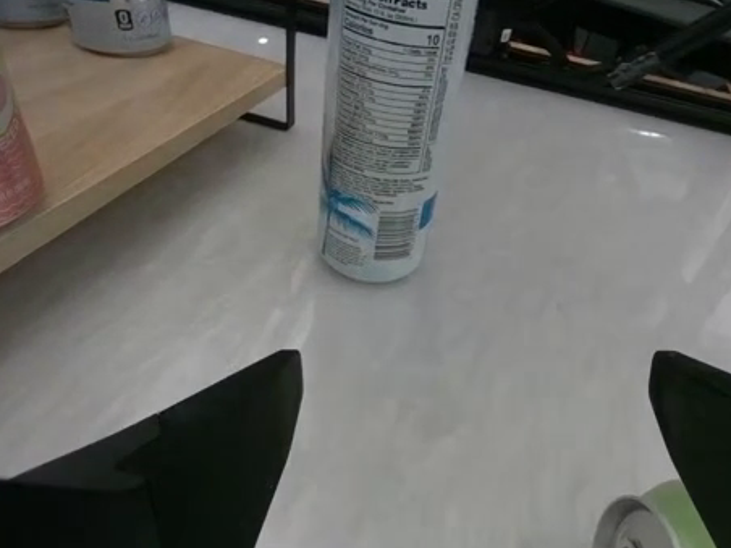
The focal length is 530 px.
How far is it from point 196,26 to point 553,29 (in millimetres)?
520

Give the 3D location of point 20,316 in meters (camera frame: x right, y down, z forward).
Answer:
(-0.141, 0.017, 0.230)

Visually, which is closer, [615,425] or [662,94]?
[615,425]

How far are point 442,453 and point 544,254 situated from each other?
0.514ft

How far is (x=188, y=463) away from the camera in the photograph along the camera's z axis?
0.068 meters

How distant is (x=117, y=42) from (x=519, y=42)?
401 millimetres

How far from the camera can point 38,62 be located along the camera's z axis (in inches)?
12.39

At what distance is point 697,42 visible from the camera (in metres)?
0.465

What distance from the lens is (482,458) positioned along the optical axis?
7.70 inches

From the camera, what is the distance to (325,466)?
189mm

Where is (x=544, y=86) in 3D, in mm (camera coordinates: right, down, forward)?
(187, -196, 529)

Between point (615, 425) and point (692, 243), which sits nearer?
point (615, 425)

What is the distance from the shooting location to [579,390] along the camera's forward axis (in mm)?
226

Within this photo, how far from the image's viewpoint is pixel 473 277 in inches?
11.10

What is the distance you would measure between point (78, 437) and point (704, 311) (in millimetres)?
307

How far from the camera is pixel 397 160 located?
0.726ft

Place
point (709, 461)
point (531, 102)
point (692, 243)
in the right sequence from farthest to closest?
point (531, 102)
point (692, 243)
point (709, 461)

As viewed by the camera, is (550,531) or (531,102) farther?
(531,102)

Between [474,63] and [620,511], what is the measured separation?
0.488 metres

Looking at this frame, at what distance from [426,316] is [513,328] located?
0.044 m

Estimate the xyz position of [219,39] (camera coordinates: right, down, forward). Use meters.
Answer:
(-0.138, -0.224, 0.520)

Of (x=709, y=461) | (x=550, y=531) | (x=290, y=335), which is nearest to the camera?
(x=709, y=461)

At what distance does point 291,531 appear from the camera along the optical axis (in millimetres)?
170
